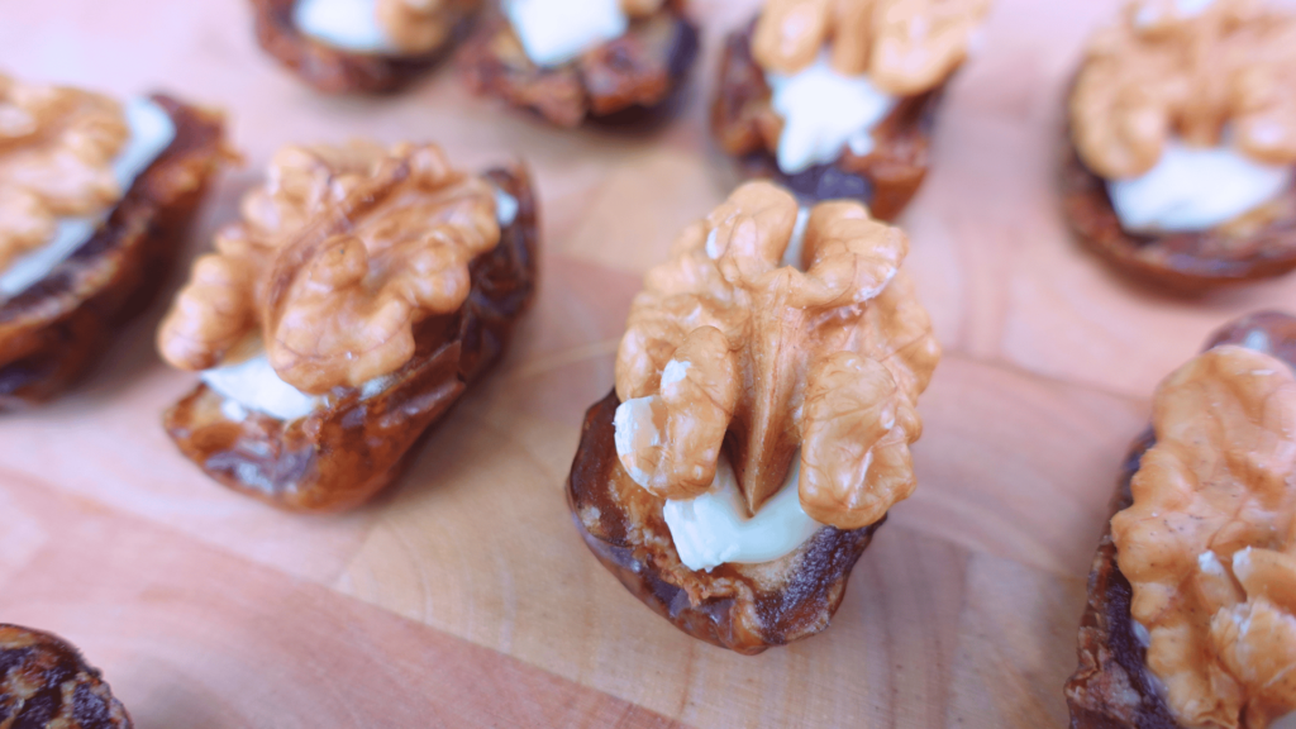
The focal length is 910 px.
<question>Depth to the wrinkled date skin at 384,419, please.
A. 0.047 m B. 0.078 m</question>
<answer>B</answer>
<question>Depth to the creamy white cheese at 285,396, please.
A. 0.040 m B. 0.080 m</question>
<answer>B</answer>
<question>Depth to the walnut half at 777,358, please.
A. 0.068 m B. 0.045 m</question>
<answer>A</answer>
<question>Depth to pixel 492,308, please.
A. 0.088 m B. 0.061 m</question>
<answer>A</answer>
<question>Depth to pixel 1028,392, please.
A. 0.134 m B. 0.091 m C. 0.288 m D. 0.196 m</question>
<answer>B</answer>
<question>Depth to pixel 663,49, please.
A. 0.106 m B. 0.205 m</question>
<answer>A</answer>
